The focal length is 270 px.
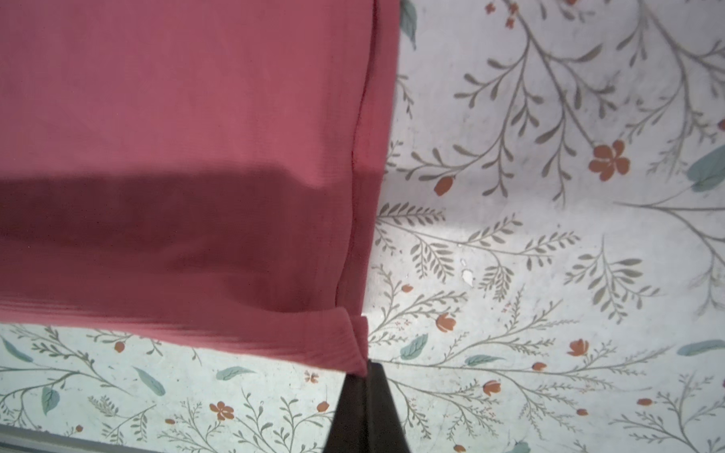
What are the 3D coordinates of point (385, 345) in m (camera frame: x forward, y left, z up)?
(0.175, -0.015, -0.073)

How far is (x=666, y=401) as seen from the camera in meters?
0.167

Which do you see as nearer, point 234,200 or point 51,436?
point 234,200

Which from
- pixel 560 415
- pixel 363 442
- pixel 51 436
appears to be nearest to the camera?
pixel 363 442

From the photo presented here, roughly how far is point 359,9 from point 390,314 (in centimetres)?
15.1

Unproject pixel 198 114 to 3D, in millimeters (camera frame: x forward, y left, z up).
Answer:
(130, 79, 50)

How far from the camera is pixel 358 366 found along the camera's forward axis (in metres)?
0.089

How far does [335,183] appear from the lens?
0.139 m

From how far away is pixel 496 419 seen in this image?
0.184 metres

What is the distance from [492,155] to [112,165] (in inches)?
7.65

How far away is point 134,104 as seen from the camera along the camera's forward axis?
131mm

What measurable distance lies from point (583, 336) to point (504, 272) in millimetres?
64

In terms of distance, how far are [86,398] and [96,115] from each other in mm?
218

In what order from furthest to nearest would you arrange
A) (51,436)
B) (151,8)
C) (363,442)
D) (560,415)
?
1. (51,436)
2. (560,415)
3. (151,8)
4. (363,442)

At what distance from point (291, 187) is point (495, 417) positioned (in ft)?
0.642

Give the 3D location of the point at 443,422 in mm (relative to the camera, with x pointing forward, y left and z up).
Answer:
(189, -58, -130)

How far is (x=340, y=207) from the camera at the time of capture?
14.3 centimetres

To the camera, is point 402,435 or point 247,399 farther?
point 247,399

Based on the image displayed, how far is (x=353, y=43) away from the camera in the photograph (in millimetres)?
122

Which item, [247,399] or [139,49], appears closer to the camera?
[139,49]

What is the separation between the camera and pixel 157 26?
0.122 metres

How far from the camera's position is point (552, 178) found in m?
0.135

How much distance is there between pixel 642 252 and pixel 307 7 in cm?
20.3
